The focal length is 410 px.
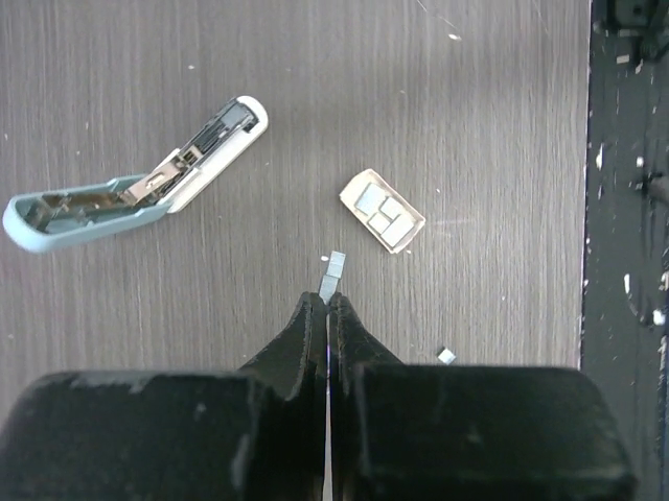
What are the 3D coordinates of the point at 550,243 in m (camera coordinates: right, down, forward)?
(0.157, -0.007, 0.299)

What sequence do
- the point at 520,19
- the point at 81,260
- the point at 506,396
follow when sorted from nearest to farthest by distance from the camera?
the point at 506,396, the point at 520,19, the point at 81,260

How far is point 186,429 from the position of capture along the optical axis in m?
0.031

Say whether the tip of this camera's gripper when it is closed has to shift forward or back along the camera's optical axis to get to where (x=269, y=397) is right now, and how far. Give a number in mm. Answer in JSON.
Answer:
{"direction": "back", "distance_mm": 112}

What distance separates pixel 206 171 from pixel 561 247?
26.5 centimetres

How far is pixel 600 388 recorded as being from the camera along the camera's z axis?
0.302 meters

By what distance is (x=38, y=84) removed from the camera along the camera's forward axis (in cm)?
30.8

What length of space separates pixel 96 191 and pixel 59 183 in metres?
0.095

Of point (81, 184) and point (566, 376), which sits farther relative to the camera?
point (81, 184)

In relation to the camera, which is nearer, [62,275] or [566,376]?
[566,376]

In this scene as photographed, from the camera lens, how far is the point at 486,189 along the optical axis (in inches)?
11.77

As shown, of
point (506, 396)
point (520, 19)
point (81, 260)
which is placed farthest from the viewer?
point (81, 260)

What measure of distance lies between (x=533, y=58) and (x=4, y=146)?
40.1 cm

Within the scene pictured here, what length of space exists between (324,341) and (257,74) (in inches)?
10.23

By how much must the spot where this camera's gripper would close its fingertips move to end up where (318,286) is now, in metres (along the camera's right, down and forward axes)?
(-0.009, 0.007, 0.157)

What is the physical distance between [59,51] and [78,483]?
0.375 meters

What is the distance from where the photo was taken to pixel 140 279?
1.024 feet

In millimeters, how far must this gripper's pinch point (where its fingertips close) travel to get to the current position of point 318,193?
167

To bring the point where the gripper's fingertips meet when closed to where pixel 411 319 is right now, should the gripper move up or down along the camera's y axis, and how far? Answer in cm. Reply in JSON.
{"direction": "down", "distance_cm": 3.2}

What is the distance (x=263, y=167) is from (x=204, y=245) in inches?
2.91

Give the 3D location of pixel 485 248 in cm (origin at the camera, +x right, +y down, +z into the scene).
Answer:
(11.0, -0.3, 30.1)

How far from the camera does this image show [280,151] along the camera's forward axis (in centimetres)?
30.3

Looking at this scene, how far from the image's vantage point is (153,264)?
1.020ft

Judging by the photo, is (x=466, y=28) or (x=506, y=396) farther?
(x=466, y=28)

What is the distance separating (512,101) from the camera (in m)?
0.295

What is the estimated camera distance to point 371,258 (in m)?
0.304

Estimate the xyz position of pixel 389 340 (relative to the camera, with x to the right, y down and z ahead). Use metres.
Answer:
(0.040, 0.066, 0.307)
